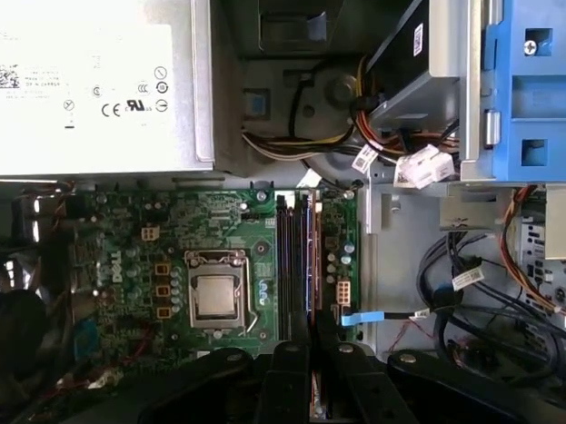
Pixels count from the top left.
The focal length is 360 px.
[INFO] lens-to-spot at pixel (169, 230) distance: 0.299 m
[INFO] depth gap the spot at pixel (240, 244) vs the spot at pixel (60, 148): 0.148 m
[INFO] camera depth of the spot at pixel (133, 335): 0.305 m
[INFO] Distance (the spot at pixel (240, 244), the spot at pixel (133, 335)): 0.121 m
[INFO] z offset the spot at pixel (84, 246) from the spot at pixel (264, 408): 0.220 m
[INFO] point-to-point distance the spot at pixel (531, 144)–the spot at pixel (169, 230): 0.253 m
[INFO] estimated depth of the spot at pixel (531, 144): 0.146 m
